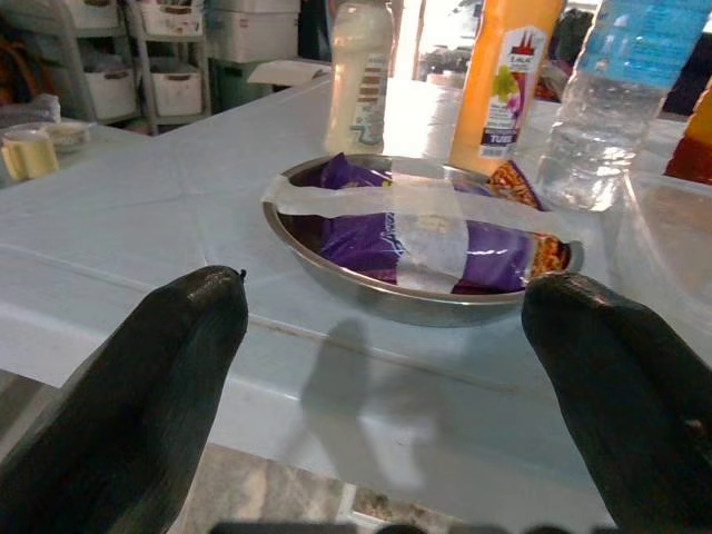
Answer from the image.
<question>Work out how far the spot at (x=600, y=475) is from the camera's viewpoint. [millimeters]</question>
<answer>76 mm</answer>
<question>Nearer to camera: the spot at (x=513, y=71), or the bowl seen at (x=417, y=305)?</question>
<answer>the bowl seen at (x=417, y=305)</answer>
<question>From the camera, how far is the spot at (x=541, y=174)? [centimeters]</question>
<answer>35.9 cm</answer>
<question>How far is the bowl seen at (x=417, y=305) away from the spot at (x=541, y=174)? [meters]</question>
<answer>0.233 m</answer>
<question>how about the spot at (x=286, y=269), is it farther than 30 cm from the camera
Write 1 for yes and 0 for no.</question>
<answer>0</answer>
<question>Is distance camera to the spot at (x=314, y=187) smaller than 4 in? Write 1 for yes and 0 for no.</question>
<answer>0</answer>
